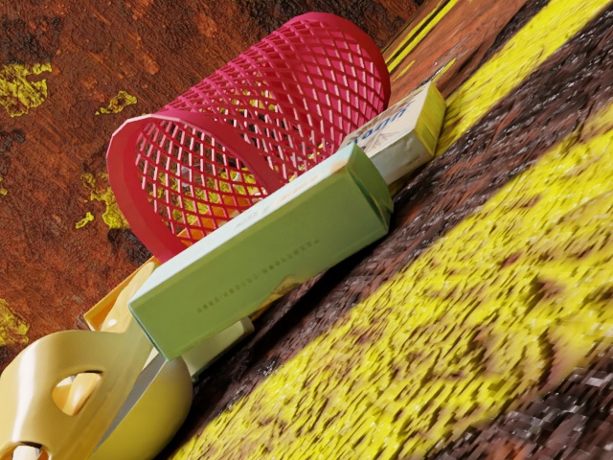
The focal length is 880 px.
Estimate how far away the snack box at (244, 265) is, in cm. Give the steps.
Edges: (143, 330), (383, 180)
Physical size ≈ 18.4 cm
Size in pixels = √((383 - 143)² + (330 - 180)²) = 283 px
Distance = focal length × physical size / size in pixels = 880 × 18.4 / 283 = 57.2 cm
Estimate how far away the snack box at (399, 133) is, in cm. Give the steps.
Edges: (340, 148), (435, 84)
Physical size ≈ 8.4 cm
Size in pixels = √((435 - 340)² + (148 - 84)²) = 115 px
Distance = focal length × physical size / size in pixels = 880 × 8.4 / 115 = 64.3 cm
